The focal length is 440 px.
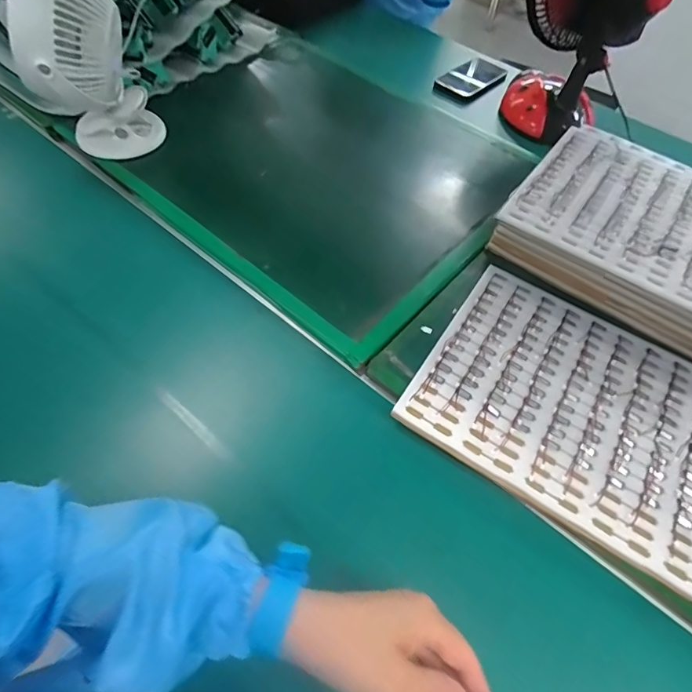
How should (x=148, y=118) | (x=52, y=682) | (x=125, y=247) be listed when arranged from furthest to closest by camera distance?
(x=125, y=247) → (x=148, y=118) → (x=52, y=682)

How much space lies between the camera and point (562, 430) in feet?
1.361

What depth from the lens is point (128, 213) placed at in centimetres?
89.8

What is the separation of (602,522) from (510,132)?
2.139ft

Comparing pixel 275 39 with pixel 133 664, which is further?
pixel 275 39

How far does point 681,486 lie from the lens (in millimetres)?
388

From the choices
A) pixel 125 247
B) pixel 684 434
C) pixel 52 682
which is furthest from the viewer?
pixel 125 247

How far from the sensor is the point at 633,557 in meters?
0.359

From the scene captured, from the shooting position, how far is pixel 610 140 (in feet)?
1.883

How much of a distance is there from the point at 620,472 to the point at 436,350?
0.203 m

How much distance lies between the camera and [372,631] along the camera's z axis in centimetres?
27.7

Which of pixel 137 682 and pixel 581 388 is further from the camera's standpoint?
pixel 581 388

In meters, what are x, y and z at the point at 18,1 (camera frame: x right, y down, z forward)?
(-0.303, -0.319, 0.420)

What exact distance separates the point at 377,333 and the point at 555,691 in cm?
55.3

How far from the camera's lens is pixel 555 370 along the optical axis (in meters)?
0.451

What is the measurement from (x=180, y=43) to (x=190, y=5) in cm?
6.1

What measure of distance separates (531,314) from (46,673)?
0.557 m

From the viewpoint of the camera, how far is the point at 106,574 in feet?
0.887

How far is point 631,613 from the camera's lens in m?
0.568

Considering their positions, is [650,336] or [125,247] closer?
[650,336]

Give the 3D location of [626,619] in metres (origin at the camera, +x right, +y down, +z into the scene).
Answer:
(0.372, 0.362, 0.570)

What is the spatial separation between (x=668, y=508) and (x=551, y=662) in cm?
37.5

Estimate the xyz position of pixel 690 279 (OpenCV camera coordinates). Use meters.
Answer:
(0.348, -0.067, 0.427)
